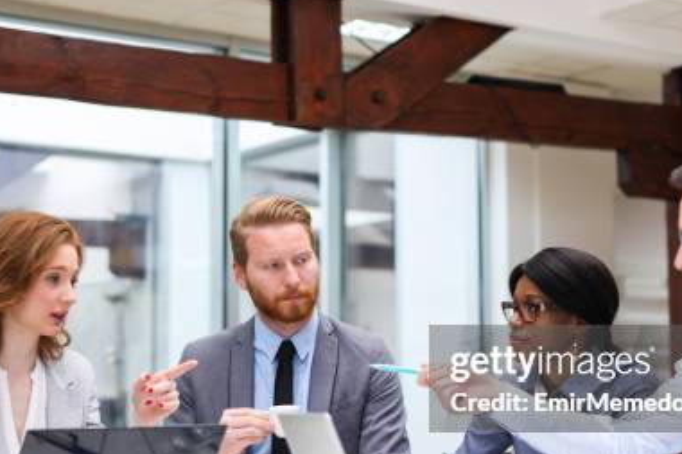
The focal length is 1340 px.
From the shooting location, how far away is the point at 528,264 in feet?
10.9

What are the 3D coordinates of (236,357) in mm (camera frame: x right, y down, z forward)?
(-275, 344, 3499)

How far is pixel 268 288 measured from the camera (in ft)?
11.6

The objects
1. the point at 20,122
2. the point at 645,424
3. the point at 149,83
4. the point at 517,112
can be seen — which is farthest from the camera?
the point at 20,122

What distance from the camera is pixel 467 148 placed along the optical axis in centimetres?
812

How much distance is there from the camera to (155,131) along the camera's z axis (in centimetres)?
838

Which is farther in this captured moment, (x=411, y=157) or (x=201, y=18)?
(x=411, y=157)

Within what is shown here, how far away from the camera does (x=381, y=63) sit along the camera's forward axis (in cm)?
580

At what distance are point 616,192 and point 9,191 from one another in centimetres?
370

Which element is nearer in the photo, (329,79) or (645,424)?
(645,424)

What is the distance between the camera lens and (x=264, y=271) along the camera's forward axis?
3.56 meters

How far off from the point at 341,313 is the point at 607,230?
5.61ft

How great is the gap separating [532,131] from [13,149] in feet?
10.3

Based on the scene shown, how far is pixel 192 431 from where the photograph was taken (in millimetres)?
2467

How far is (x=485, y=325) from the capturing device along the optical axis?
8027mm

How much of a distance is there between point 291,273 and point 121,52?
6.44 ft

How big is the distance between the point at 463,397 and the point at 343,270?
5272mm

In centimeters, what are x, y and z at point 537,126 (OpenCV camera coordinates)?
(95, -49, 649)

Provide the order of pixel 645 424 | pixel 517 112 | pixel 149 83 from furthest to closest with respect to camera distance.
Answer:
pixel 517 112
pixel 149 83
pixel 645 424

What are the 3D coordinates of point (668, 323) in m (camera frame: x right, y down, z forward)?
(1.91, 0.57, 7.81)

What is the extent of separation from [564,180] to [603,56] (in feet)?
4.63

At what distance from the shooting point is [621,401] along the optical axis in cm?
299
